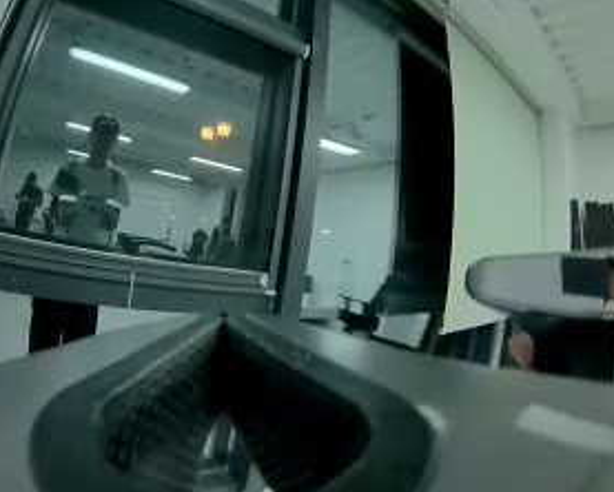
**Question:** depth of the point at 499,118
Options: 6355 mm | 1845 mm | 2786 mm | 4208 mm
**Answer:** 1845 mm

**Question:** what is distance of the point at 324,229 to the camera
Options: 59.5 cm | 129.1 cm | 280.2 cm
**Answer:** 129.1 cm

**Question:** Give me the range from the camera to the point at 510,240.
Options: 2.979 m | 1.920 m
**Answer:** 1.920 m

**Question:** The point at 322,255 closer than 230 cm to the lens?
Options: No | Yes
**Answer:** Yes

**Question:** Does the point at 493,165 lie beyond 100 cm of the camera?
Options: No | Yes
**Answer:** Yes

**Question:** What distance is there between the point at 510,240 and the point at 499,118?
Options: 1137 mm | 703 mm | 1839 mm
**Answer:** 703 mm

